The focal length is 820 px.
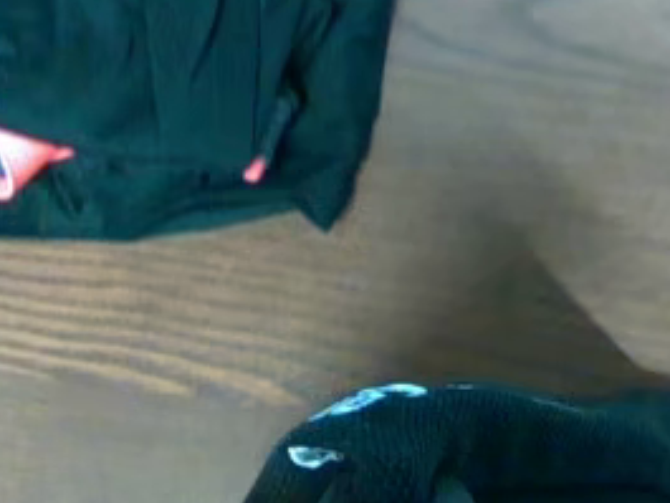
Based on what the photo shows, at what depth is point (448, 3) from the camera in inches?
19.84

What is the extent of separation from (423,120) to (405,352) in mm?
139

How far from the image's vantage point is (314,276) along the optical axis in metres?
0.45

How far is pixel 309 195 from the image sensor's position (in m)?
0.44

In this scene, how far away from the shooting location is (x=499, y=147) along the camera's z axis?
0.46 m

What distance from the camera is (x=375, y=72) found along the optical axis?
47.9cm

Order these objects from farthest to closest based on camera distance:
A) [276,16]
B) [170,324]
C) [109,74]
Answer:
[170,324]
[276,16]
[109,74]

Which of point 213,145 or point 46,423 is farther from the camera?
point 46,423

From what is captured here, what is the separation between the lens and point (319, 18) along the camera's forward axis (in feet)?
1.47

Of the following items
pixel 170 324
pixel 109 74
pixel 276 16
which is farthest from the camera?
pixel 170 324

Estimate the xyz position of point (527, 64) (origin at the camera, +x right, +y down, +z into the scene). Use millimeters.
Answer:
(115, -112, 481)

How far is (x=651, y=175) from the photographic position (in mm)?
446

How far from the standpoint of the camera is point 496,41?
1.607 ft

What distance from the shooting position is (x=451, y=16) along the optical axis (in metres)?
0.50

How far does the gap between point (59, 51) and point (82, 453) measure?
7.94 inches

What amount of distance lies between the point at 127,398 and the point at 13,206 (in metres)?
0.12

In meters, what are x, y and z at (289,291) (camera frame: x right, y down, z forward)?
(-0.024, 0.022, 0.448)

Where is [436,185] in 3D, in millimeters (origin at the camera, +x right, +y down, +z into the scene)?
(57, -37, 460)

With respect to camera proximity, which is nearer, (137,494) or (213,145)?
(213,145)

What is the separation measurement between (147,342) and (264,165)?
4.58 inches

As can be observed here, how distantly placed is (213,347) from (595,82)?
0.27 metres

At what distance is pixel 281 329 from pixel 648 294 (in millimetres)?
193

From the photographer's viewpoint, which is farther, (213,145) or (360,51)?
(360,51)
